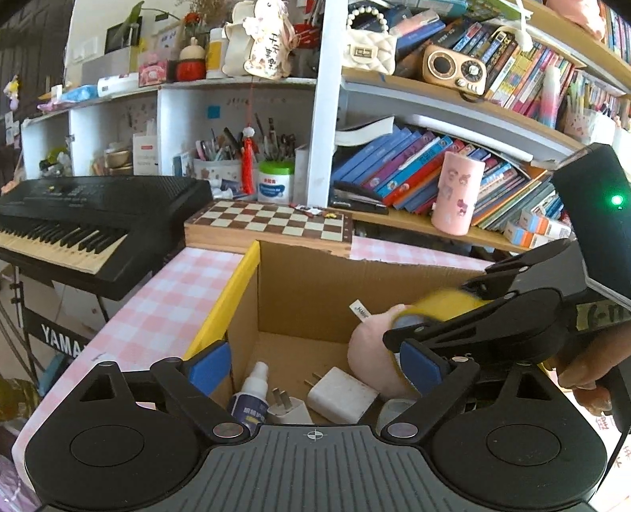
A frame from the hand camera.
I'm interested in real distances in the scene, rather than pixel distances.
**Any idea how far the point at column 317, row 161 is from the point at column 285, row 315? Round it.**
around 0.34 m

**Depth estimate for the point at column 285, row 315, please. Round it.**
around 0.31 m

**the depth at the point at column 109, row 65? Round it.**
around 0.68 m

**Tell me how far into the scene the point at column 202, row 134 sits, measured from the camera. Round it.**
around 0.79 m

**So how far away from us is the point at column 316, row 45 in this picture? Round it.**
around 0.51 m

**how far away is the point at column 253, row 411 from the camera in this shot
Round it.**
around 0.20 m

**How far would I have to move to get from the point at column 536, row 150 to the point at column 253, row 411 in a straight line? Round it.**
around 0.83 m

